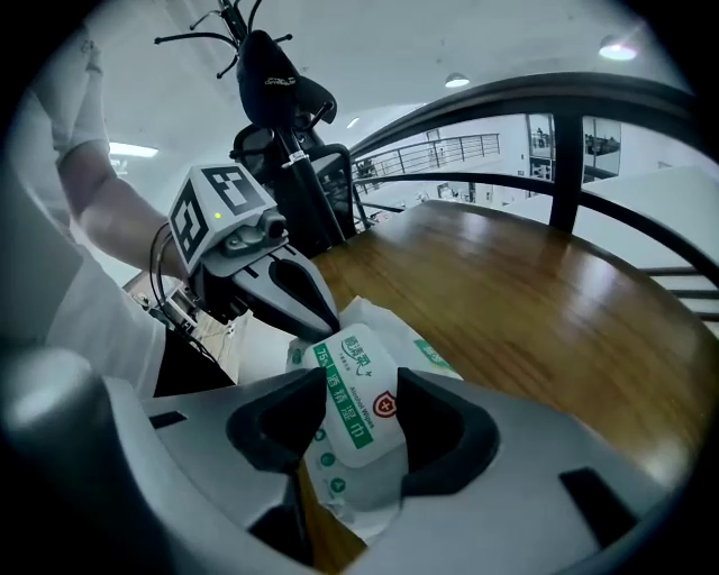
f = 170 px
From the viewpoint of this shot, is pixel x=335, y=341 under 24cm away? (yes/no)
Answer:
Yes
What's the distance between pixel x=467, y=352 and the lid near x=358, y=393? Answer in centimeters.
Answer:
11.3cm
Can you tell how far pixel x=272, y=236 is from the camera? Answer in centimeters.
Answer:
15.6cm
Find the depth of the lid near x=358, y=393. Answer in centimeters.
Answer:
9.9cm
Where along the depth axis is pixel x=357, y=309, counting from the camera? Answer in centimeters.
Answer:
16.7cm
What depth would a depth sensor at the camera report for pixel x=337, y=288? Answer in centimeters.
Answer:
29.6cm
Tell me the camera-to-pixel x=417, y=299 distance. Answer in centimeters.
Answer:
21.3cm
